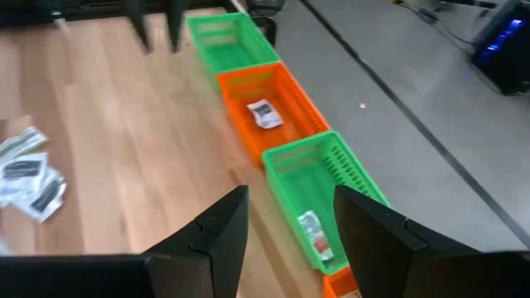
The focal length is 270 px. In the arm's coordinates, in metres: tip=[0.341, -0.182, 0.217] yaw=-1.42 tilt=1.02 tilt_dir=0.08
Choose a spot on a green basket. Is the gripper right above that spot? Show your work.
Green basket: pixel (300, 178)
Spot straight below the gripper: (252, 294)
Error right in the image ≈ 0.058 m
Error up in the image ≈ 0.145 m
Image right, in the arm's axes = (cos(yaw), sin(yaw)) = (cos(-1.42), sin(-1.42)) = (0.150, -0.989)
Image up, in the arm's axes = (-sin(yaw), cos(yaw)) = (0.989, 0.150)
Move = error right × image right + error up × image up = 0.058 × (0.150, -0.989) + 0.145 × (0.989, 0.150) = (0.152, -0.036) m
Goal = tip + move = (0.341, -0.182) + (0.152, -0.036) = (0.493, -0.218) m
Length of the move = √(0.152² + (-0.036)²) = 0.156 m
Lined up (within 0.02 m)? 0.156 ≥ 0.02, so no
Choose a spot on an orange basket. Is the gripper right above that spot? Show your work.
Orange basket: pixel (248, 93)
Spot straight below the gripper: (252, 294)
Error right in the image ≈ -0.024 m
Error up in the image ≈ 0.289 m
Image right, in the arm's axes = (cos(yaw), sin(yaw)) = (cos(-1.42), sin(-1.42)) = (0.150, -0.989)
Image up, in the arm's axes = (-sin(yaw), cos(yaw)) = (0.989, 0.150)
Move = error right × image right + error up × image up = -0.024 × (0.150, -0.989) + 0.289 × (0.989, 0.150) = (0.282, 0.067) m
Goal = tip + move = (0.341, -0.182) + (0.282, 0.067) = (0.623, -0.115) m
Length of the move = √(0.282² + 0.067²) = 0.290 m
Lined up (within 0.02 m)? 0.290 ≥ 0.02, so no
